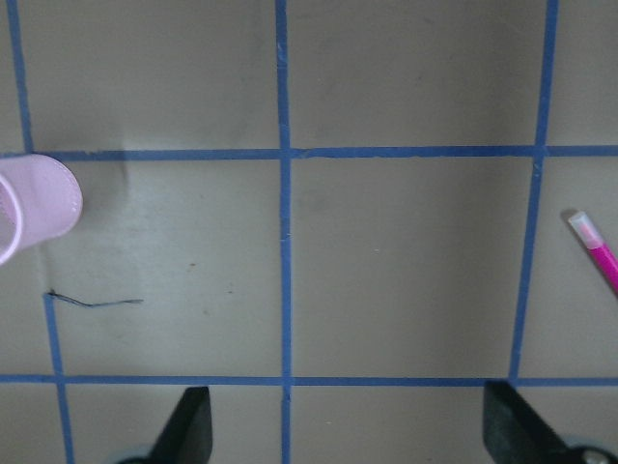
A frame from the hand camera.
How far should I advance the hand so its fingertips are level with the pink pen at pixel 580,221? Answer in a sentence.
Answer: The pink pen at pixel 580,221 lies ahead of the gripper tips, along the gripper axis, by 0.272 m.
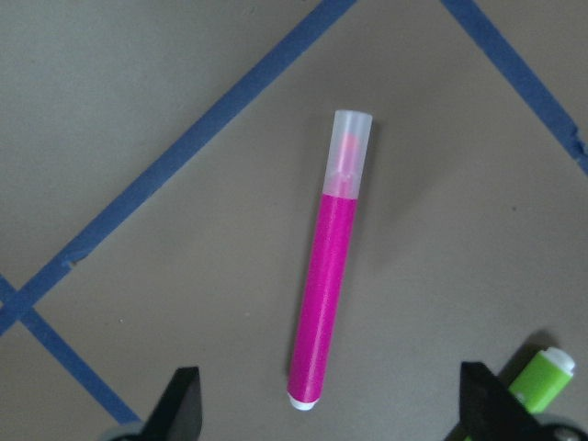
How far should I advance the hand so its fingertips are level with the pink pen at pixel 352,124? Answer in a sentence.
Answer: The pink pen at pixel 352,124 lies ahead of the gripper tips, along the gripper axis, by 0.022 m.
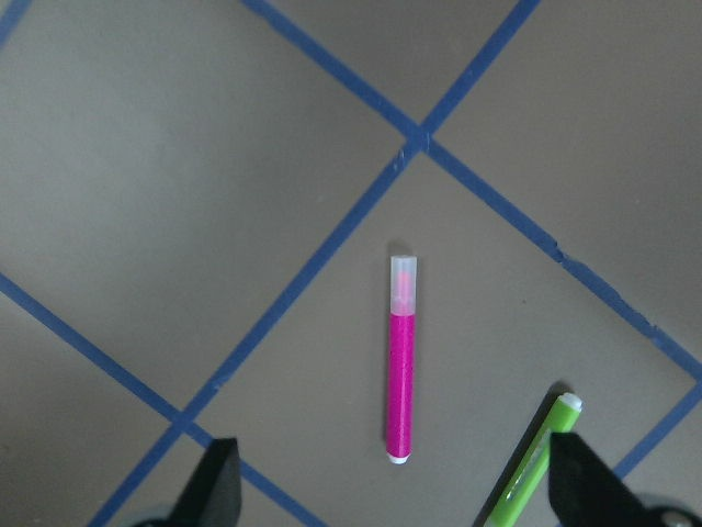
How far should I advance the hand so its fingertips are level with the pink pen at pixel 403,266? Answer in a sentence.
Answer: The pink pen at pixel 403,266 lies ahead of the gripper tips, along the gripper axis, by 0.154 m.
